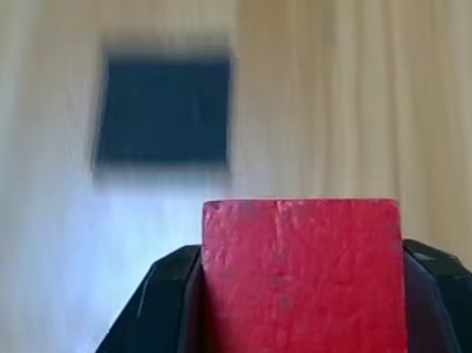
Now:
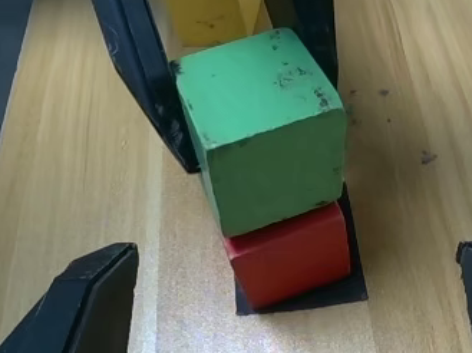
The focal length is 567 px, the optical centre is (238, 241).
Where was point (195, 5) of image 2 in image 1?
out of view
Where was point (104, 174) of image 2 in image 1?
out of view
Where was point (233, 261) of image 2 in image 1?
moved
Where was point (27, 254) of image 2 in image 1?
out of view
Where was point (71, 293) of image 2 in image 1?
on the gripper
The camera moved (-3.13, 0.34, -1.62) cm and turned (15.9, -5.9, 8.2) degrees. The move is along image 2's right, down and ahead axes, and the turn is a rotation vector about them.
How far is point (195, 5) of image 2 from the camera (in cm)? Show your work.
In image 1: out of view, so can't triangulate
Estimated depth ≈ 27.8 cm
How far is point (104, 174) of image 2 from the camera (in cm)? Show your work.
In image 1: out of view, so can't triangulate
Estimated depth ≈ 26.3 cm
